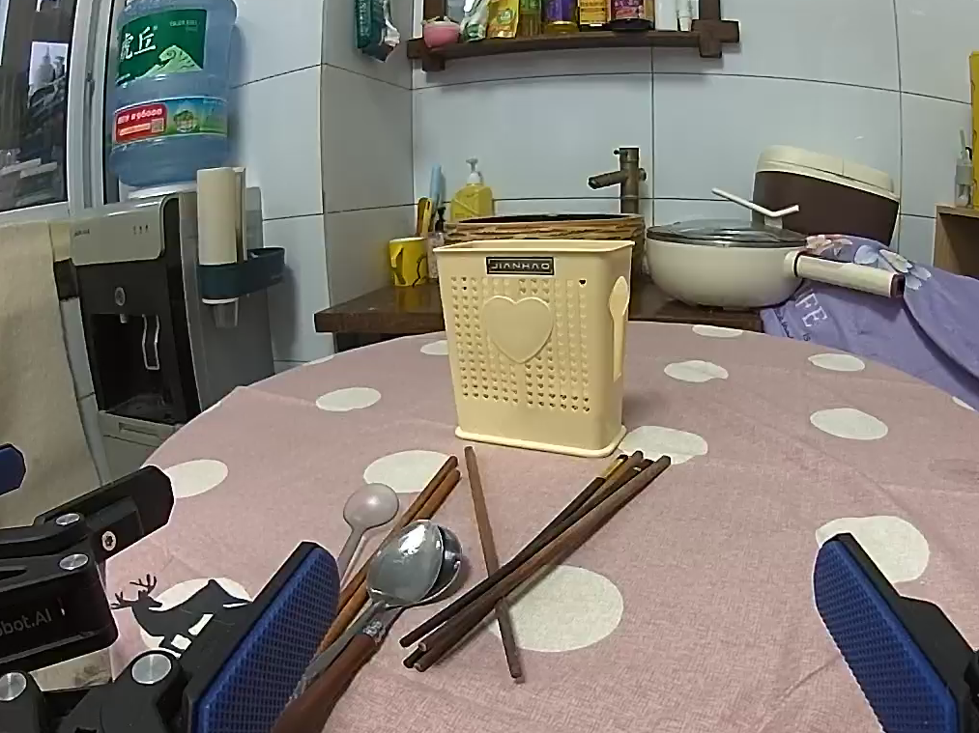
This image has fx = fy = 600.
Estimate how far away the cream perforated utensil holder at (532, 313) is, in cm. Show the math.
Physical size ≈ 15.9 cm
Edges: (526, 446), (533, 239)
Apparent size = √((533 − 526)² + (446 − 239)²) = 207 px
Distance from the camera = focal length × physical size / apparent size = 600 × 15.9 / 207 = 46.1 cm
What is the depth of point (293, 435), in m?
0.485
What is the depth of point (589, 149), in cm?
130.7
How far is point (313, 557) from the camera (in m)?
0.096
